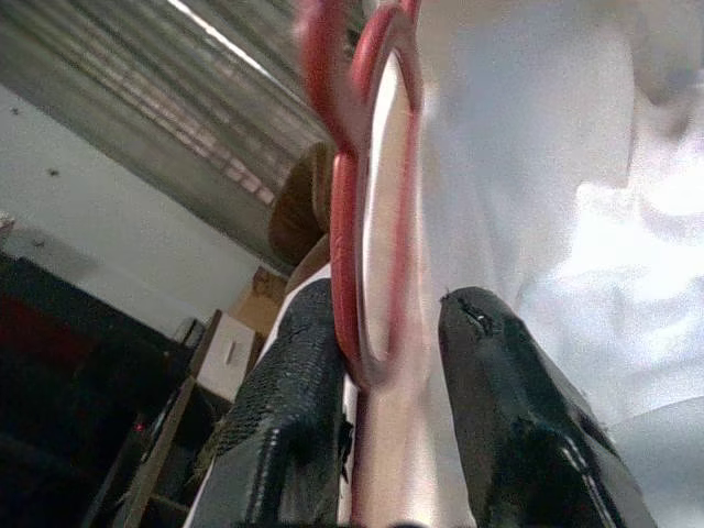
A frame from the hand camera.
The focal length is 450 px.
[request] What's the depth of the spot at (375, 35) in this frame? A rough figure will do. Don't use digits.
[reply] Eight centimetres.
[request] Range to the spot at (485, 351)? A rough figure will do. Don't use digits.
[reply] Seven centimetres.
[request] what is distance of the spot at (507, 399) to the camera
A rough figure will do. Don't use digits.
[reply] Six centimetres.
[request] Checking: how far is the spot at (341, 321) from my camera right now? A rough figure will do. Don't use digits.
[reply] Seven centimetres.
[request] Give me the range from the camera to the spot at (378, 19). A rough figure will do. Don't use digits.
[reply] Nine centimetres.
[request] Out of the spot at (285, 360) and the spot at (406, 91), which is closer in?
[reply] The spot at (285, 360).
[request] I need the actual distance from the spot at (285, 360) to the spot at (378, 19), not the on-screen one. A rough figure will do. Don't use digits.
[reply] Seven centimetres.
